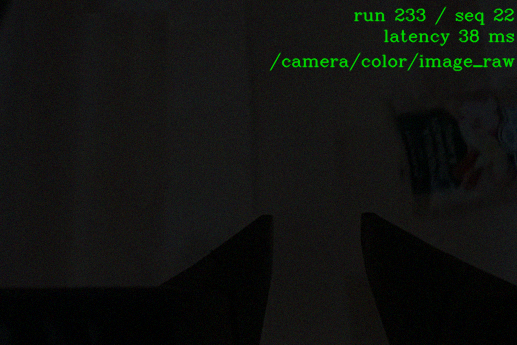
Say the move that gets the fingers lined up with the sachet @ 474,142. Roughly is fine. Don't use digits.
Right eight centimetres, up two centimetres

